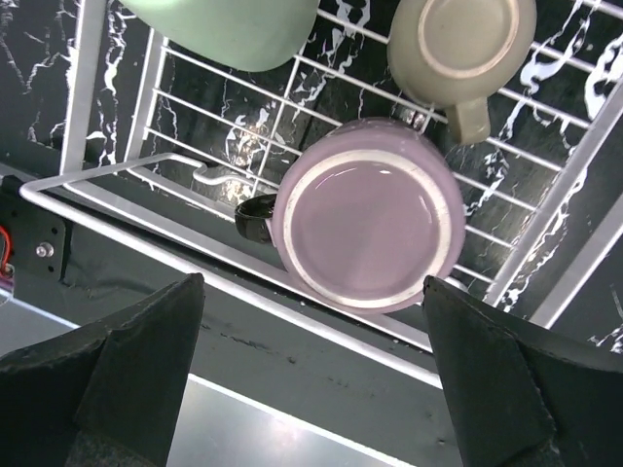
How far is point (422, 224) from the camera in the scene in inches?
6.08

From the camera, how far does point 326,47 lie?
0.259m

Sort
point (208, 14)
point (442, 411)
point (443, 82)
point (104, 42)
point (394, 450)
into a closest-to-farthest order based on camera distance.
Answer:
1. point (208, 14)
2. point (443, 82)
3. point (104, 42)
4. point (442, 411)
5. point (394, 450)

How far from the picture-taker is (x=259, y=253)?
0.315 meters

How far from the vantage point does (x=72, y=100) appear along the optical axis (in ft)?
0.619

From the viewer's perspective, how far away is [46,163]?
12.85 inches

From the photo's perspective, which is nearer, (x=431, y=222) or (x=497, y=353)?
(x=497, y=353)

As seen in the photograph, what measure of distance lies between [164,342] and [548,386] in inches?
3.85

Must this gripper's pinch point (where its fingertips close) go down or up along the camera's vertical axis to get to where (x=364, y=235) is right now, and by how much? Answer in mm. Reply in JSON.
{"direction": "up", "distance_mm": 20}

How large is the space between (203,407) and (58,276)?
7.35 inches

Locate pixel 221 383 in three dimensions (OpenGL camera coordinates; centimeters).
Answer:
(-9.0, -14.1, -36.6)

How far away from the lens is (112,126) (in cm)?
30.3

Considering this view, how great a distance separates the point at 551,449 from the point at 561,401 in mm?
12

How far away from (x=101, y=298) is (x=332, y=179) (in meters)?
0.301

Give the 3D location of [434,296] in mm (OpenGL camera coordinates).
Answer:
(43, -21, -136)

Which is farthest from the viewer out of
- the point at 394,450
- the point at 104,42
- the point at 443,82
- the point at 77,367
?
the point at 394,450

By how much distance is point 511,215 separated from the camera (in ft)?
0.901

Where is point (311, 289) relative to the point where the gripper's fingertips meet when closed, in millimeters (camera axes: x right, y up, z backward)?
(0, -5, -28)

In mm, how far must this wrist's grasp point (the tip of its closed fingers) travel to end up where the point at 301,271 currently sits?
24

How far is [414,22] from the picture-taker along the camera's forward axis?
162 millimetres

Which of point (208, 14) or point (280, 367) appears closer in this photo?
point (208, 14)

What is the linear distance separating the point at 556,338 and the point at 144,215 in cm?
19.7

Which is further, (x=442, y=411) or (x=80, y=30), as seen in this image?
(x=442, y=411)

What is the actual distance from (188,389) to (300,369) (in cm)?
12.2

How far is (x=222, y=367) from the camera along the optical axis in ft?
1.177

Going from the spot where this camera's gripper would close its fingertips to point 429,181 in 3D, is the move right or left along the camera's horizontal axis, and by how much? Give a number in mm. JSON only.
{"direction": "right", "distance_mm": 47}

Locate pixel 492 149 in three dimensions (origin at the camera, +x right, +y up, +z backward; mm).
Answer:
(122, 61, -262)
